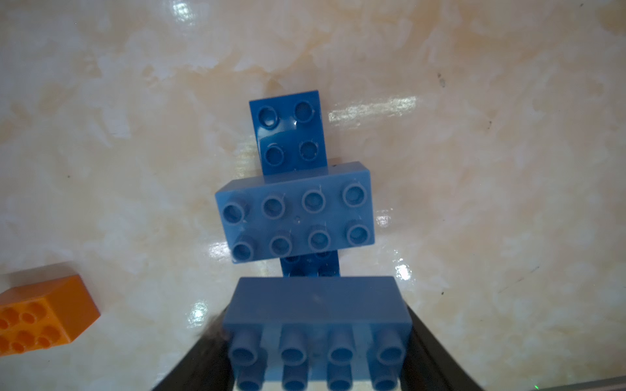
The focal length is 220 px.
Is it the spot at pixel (379,159) or the spot at pixel (490,279) that's closer to the camera?

the spot at pixel (379,159)

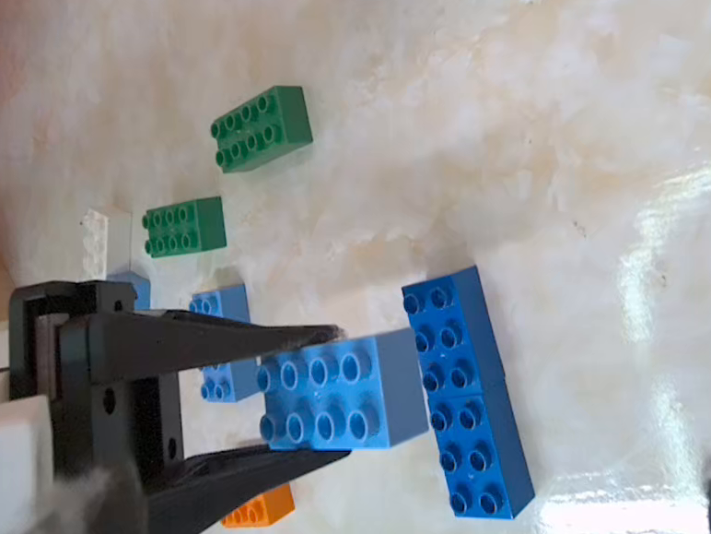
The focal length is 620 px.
Is it the spot at pixel (159,509) or the spot at pixel (566,205) that's closer to the camera?

the spot at pixel (159,509)

